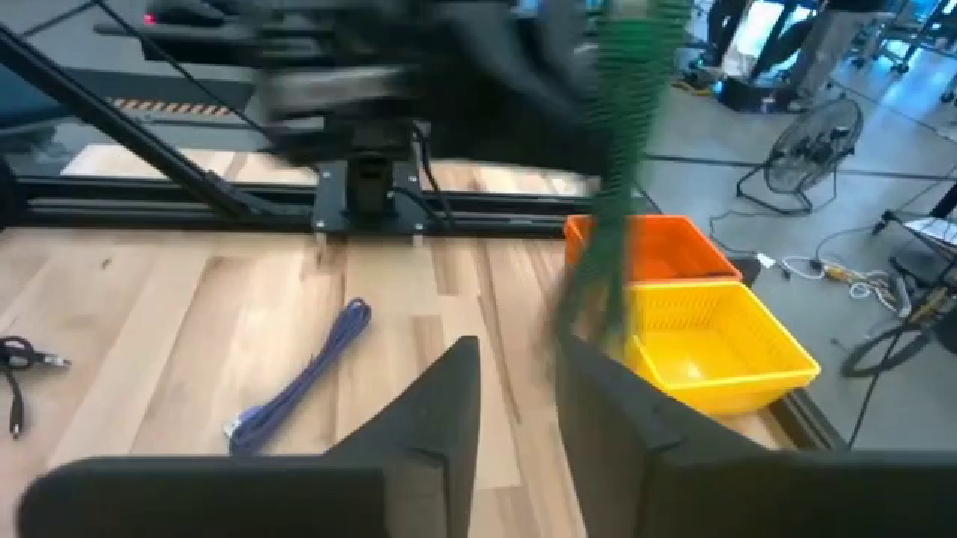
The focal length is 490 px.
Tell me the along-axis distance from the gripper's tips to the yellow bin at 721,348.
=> About 32.8 cm.
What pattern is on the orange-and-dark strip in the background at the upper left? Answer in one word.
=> Stripes
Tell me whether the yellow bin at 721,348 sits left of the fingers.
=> No.
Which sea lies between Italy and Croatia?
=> The Adriatic Sea
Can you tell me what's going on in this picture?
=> A gripper's dark jaws hang over a wooden table with bundled cables and two colourful plastic baskets, while a blurry dark mechanical arm and a green cord-like object pass in front and a workshop floor with a fan is visible behind.
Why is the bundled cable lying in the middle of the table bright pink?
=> It isn't pink; the bundled cable is a bluish-purple colour.
